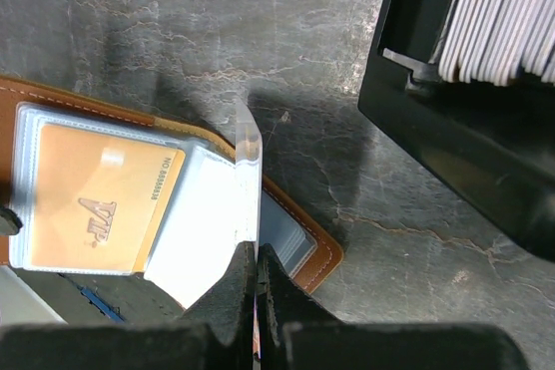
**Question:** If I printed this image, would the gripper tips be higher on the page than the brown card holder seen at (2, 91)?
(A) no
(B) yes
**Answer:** (A) no

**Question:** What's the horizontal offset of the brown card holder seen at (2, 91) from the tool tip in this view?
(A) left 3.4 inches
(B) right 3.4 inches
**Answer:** (A) left 3.4 inches

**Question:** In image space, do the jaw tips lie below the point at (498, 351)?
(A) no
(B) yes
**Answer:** (A) no

